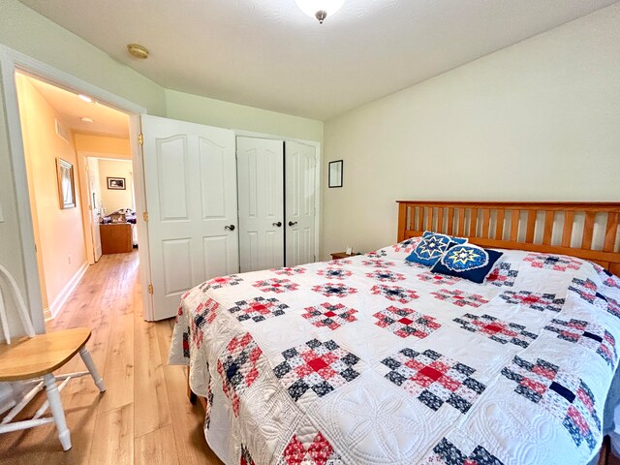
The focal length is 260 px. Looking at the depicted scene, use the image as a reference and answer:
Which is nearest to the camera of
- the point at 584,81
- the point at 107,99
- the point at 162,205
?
the point at 584,81

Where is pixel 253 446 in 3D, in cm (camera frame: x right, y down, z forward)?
(-17, 63, 78)

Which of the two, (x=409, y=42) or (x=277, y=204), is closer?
(x=409, y=42)

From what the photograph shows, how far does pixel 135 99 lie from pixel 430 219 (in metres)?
2.94

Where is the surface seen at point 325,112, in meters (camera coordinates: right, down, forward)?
(0.20, -1.59, 3.51)

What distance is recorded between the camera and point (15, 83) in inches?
59.6

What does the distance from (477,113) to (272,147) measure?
87.0 inches

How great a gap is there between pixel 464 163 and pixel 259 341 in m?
2.29

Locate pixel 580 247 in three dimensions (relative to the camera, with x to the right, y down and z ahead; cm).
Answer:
(178, 10, 173)

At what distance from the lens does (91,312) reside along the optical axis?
110 inches

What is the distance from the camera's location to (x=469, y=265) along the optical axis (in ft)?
5.84

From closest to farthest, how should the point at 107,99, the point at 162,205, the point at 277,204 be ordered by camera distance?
the point at 107,99, the point at 162,205, the point at 277,204

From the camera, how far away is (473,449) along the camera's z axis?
0.57 m

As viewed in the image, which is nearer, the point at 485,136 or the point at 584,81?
the point at 584,81

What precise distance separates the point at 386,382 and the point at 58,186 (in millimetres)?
4294

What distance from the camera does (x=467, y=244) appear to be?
1.95 m

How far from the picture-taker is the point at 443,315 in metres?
1.22

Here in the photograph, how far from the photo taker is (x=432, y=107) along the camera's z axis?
251cm

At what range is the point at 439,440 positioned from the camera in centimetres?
59

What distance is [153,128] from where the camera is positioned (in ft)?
8.05

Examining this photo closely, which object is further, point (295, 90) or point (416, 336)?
point (295, 90)

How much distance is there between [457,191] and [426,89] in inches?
40.6

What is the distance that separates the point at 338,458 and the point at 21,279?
6.64ft
